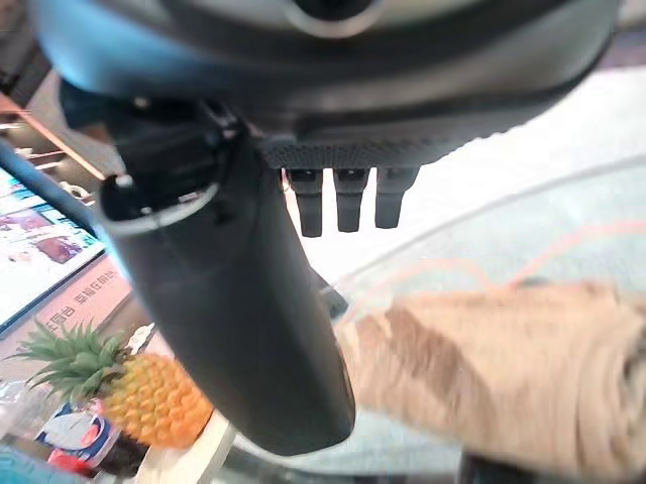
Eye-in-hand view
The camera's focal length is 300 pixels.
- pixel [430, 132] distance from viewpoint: 6.0 centimeters.
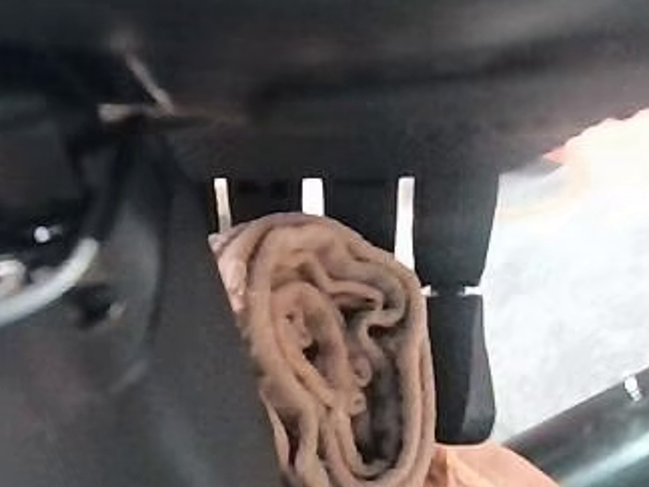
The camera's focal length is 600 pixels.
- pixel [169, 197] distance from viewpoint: 6.2 centimeters.
